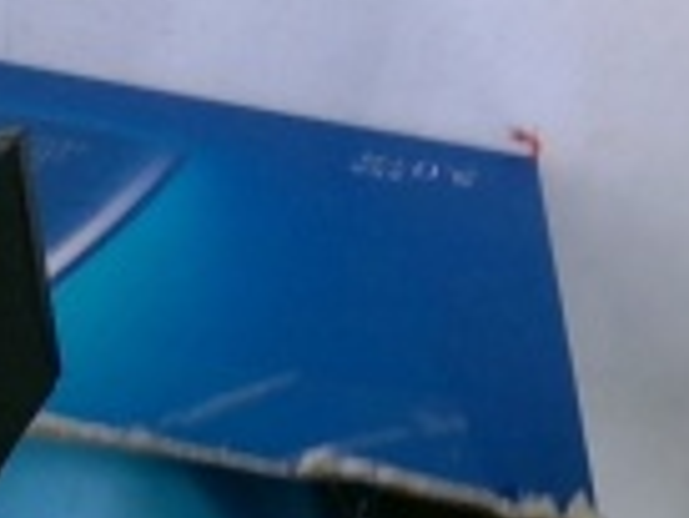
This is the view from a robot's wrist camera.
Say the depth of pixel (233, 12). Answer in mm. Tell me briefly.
302 mm or so.

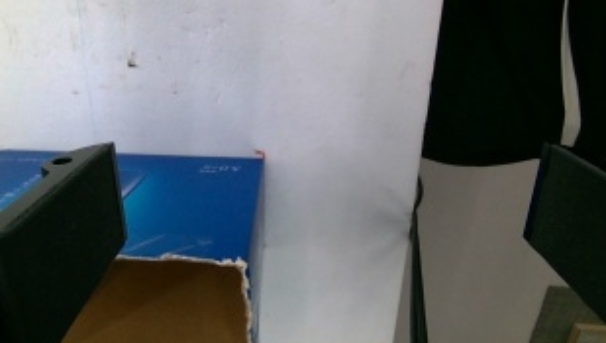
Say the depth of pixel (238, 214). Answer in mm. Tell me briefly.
284 mm or so.

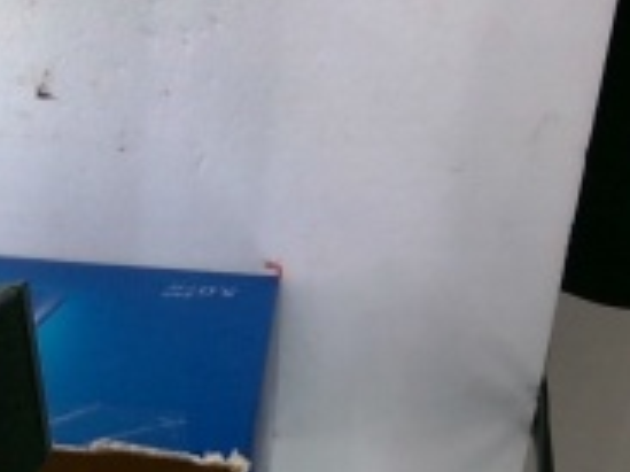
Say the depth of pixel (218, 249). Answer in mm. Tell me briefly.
372 mm or so.

